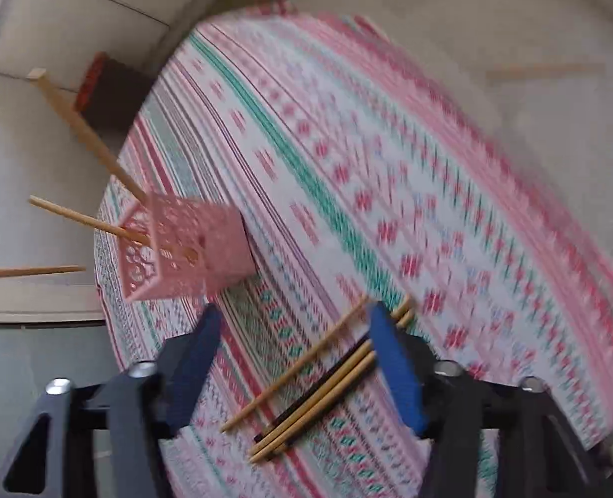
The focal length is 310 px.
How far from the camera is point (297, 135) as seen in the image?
10.25 inches

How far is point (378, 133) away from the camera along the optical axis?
217 mm

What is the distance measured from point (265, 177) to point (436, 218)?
160 mm

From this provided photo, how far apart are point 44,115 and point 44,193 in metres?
0.35

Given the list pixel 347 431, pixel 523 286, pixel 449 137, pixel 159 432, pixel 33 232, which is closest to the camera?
pixel 159 432

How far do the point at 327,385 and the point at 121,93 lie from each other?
99.0 centimetres

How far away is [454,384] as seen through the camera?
0.07 metres

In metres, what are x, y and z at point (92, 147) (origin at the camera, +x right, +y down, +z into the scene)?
(-0.136, -0.063, 0.153)

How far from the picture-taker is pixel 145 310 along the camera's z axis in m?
0.41

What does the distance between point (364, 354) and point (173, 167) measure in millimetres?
328

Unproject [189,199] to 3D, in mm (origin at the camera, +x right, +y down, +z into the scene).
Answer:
(-99, -42, 246)

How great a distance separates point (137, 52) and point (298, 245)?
113.2 centimetres

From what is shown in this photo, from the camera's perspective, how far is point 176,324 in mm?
358

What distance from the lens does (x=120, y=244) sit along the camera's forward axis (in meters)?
0.24

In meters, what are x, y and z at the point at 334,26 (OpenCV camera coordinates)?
(0.030, -0.219, 0.247)

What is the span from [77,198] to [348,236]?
33.55 inches

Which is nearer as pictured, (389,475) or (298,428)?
(389,475)

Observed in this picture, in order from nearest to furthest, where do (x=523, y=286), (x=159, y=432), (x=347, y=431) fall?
(x=159, y=432)
(x=523, y=286)
(x=347, y=431)

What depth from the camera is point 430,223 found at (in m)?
0.20

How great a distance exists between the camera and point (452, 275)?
0.19 metres

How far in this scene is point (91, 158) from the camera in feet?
2.64

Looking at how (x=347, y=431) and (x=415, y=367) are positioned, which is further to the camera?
(x=347, y=431)

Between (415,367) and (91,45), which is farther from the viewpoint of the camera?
(91,45)
